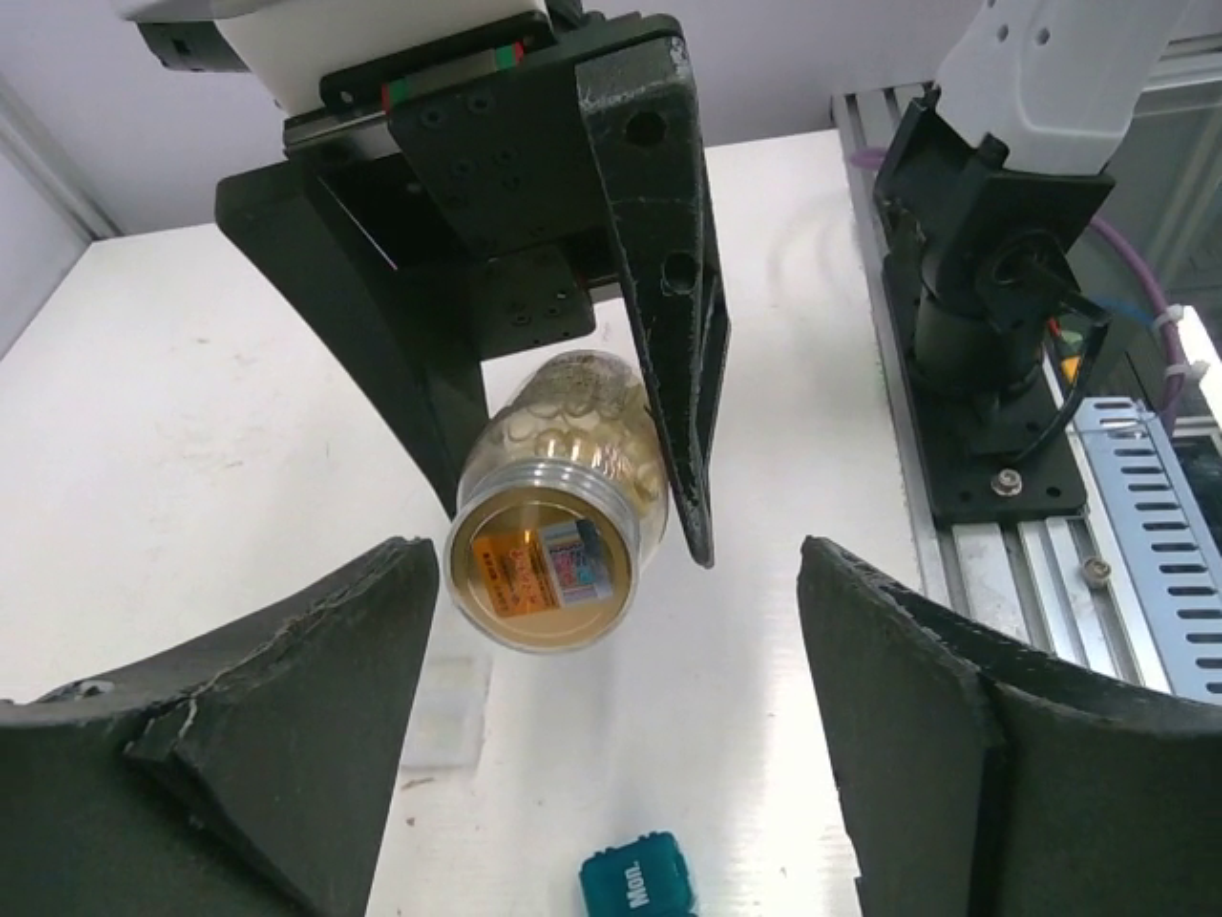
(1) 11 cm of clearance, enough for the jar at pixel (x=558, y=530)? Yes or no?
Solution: Yes.
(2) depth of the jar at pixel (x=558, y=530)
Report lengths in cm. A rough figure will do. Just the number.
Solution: 15
